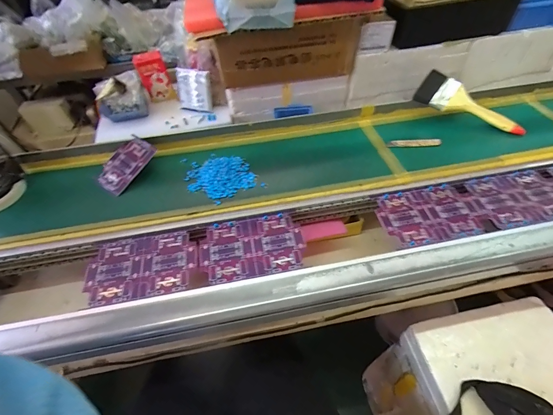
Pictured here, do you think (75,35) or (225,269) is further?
(75,35)

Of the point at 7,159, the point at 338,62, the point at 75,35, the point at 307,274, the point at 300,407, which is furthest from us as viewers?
the point at 300,407

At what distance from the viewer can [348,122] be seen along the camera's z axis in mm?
643

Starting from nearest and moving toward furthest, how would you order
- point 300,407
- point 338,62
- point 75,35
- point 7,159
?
point 7,159, point 338,62, point 75,35, point 300,407

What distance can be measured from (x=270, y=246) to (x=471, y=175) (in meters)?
0.396

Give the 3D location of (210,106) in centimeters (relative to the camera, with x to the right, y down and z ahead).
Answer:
(-16.4, -25.1, 73.1)

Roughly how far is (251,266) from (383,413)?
69.1cm

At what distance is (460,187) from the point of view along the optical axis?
0.534 metres

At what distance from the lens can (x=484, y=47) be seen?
76.2 cm

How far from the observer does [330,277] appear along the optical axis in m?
0.412

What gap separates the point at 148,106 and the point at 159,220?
1.347ft

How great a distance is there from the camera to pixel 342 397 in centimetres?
126.0

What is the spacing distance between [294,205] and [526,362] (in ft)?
1.674

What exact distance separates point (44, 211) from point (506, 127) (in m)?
0.893

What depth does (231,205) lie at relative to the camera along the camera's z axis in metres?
0.498

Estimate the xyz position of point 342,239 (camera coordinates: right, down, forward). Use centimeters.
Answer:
(13.0, 6.4, 58.5)

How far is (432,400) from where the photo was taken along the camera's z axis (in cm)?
53.2

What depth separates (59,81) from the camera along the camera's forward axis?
36.55 inches

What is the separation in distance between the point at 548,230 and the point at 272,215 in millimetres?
435

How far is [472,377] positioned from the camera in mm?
512

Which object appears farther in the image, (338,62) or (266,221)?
(338,62)

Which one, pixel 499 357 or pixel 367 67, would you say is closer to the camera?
pixel 499 357

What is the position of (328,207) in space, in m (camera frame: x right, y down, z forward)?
(0.091, 0.000, 0.515)
